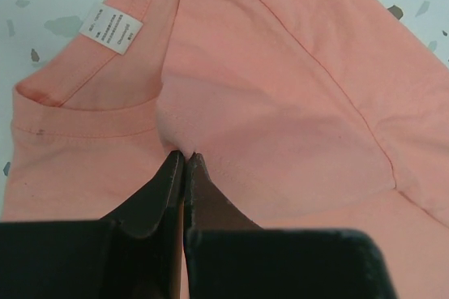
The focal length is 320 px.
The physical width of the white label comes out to 33 mm.
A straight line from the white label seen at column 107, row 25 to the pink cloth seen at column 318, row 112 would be 164 mm long.
